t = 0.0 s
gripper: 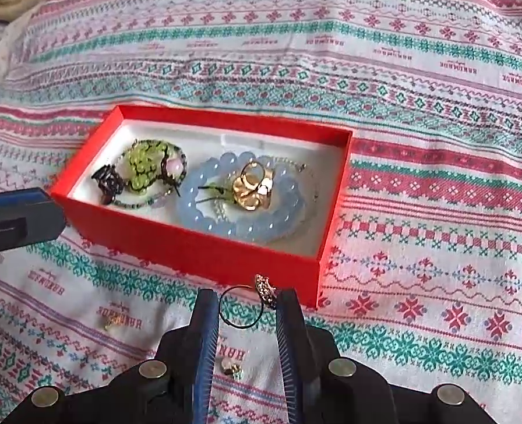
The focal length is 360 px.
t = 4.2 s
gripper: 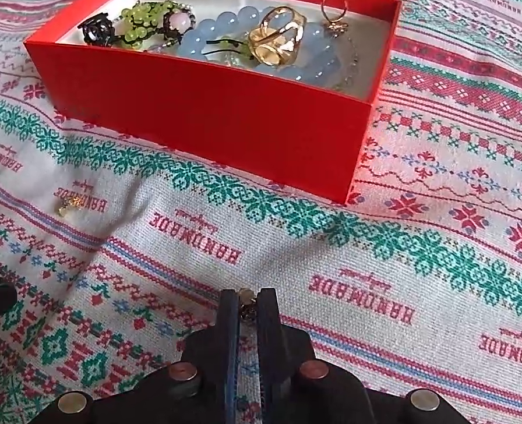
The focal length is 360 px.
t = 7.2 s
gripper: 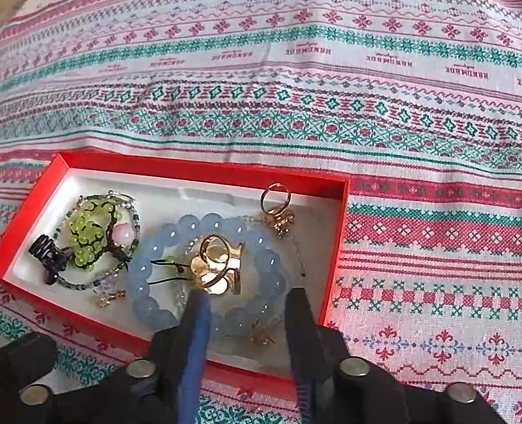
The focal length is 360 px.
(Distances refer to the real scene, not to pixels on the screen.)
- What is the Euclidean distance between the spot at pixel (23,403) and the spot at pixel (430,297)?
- Approx. 17.9 cm.
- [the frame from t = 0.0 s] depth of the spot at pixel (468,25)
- Approx. 31.3 cm.
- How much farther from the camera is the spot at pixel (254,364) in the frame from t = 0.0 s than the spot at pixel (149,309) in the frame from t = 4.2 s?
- 5.6 cm.
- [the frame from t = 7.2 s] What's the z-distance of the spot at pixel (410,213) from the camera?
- Approx. 20.0 cm.
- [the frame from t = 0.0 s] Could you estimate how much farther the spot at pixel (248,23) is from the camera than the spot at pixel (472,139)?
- Approx. 13.2 cm.
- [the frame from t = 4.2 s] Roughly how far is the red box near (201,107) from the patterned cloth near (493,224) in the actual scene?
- Approx. 13.2 cm.
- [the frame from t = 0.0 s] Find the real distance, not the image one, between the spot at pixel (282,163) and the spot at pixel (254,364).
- Approx. 12.1 cm.
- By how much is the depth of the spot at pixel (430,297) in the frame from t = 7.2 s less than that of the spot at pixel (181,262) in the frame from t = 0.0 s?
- 4.7 cm.
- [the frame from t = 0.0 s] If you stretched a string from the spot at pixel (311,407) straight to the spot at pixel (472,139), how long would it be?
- Approx. 26.6 cm.
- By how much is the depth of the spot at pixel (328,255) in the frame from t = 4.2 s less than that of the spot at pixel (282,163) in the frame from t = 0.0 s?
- 8.8 cm.
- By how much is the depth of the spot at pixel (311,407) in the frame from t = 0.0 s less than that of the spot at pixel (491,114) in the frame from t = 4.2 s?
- 10.8 cm.
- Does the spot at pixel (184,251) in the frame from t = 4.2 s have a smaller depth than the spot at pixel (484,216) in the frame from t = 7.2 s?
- Yes.
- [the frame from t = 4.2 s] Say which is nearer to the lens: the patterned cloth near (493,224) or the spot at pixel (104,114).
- The patterned cloth near (493,224).
